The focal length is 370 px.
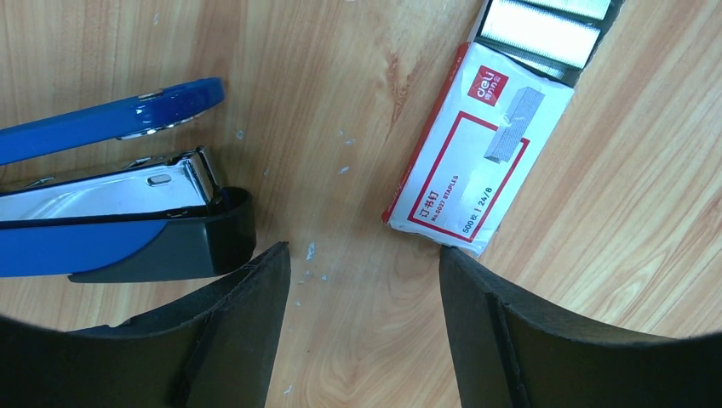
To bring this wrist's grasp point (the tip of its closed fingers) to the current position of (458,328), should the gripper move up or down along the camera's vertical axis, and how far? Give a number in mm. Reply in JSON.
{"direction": "down", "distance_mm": 21}

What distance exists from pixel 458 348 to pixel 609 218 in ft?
0.279

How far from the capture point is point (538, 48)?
115 millimetres

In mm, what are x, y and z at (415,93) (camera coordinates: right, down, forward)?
(17, -40, 130)

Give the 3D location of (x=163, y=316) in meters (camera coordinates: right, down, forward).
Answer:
(-0.041, 0.022, 0.074)

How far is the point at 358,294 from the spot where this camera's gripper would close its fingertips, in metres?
0.024

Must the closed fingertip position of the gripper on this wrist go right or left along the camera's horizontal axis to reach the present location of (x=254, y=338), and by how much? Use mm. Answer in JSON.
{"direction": "left", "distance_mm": 29}

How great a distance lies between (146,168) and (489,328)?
11.0 centimetres

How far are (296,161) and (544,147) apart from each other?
93 mm

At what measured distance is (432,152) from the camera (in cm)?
12.6

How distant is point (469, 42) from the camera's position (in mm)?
114

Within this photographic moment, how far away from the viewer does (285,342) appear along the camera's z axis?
17.1cm

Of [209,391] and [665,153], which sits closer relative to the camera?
[209,391]

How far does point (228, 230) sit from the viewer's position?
0.121 metres

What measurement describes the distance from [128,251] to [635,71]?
184 millimetres

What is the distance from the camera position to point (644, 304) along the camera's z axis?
16.3cm

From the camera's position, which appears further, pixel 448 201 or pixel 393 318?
pixel 393 318

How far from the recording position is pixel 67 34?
122 millimetres

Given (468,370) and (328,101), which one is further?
(328,101)

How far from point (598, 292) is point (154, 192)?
0.181m

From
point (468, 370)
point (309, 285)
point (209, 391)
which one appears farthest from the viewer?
point (309, 285)

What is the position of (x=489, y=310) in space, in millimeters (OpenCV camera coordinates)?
(30, 25, 90)

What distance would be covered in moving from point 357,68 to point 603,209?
0.111m

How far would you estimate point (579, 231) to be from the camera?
0.149 metres

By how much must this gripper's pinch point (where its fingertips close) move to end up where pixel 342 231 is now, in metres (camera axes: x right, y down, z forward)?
(-0.009, -0.008, 0.000)

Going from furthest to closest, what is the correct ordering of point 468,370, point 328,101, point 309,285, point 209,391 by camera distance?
point 309,285 > point 328,101 > point 468,370 > point 209,391

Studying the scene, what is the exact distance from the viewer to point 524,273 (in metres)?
0.157
